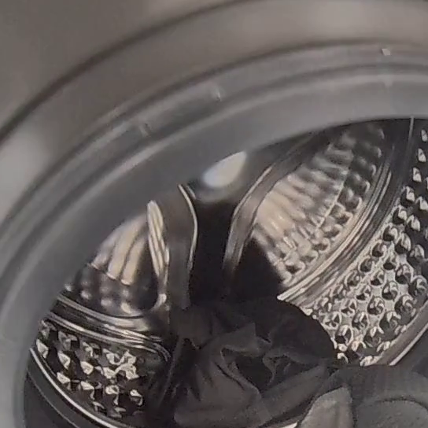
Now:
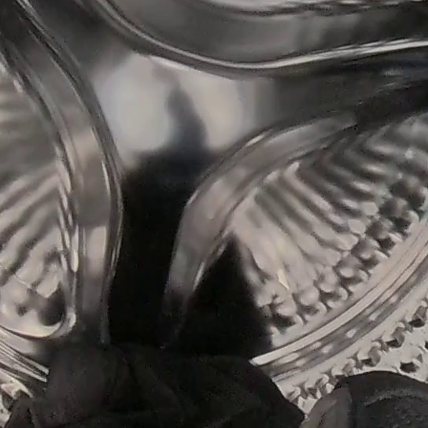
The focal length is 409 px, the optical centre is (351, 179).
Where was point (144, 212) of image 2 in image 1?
[210, 220]
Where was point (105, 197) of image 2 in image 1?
[187, 218]
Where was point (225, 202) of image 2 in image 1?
[253, 203]
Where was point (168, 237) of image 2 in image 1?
[225, 233]
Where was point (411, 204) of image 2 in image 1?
[360, 179]
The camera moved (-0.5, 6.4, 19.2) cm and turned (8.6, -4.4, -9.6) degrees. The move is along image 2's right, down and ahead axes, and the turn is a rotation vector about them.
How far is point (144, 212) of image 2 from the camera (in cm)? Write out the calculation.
In image 1: (210, 220)
Lens distortion: too large to triangulate
Depth ≈ 22.1 cm
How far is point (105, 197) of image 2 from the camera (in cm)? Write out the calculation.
In image 1: (187, 218)
Lens distortion: too large to triangulate
Depth ≈ 21.1 cm
